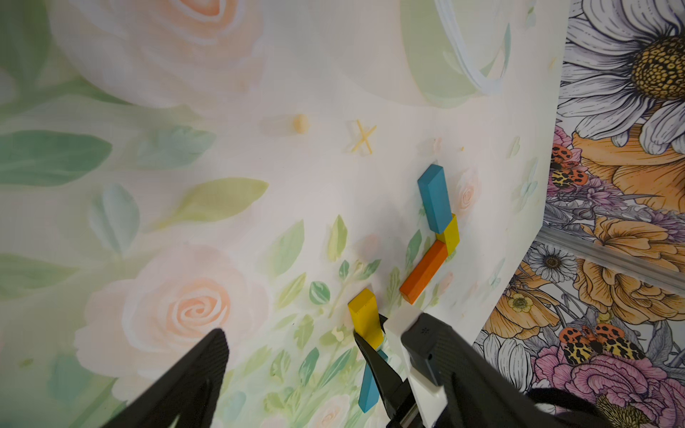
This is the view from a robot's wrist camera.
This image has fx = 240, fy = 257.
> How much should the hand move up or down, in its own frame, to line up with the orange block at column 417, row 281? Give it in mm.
Down 136 mm.
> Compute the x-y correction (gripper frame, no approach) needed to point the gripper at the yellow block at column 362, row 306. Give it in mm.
Right 29 mm; down 121 mm.
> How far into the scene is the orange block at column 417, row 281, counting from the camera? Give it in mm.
315 mm.
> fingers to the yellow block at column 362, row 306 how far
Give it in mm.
177 mm.
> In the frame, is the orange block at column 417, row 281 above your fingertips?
Yes.
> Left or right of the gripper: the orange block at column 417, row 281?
Right.
